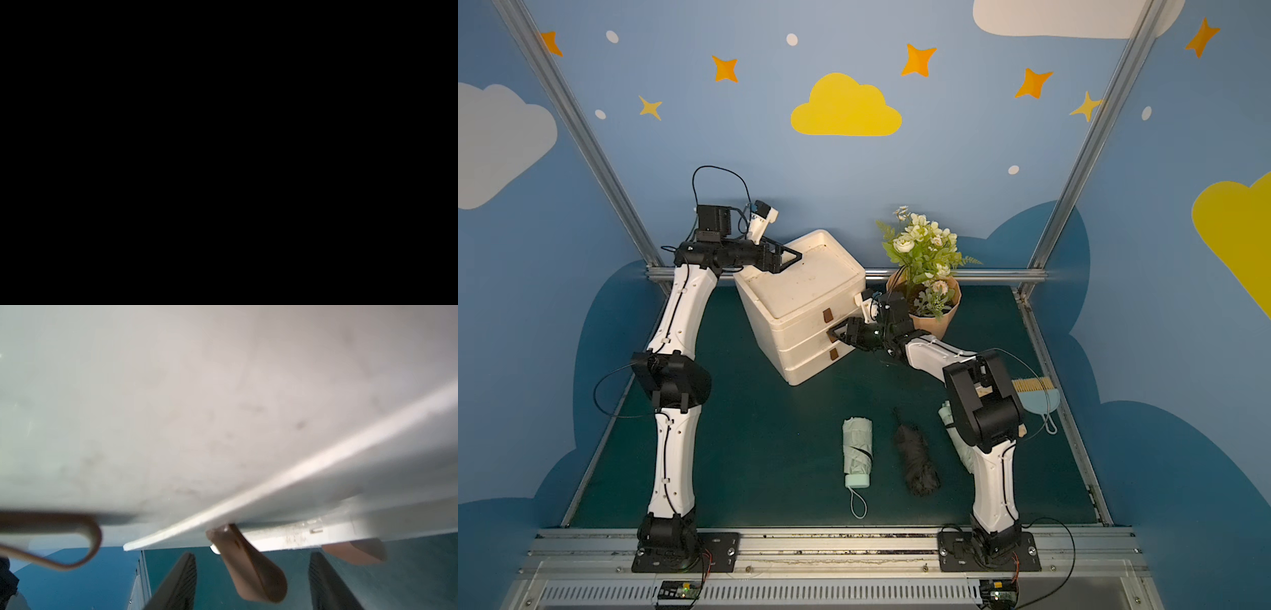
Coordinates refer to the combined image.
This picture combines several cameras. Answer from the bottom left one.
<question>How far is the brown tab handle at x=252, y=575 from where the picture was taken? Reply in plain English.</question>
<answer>The depth is 97 mm.</answer>
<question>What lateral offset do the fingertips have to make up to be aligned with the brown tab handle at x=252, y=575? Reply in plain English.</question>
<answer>Estimate: 2 mm left.</answer>
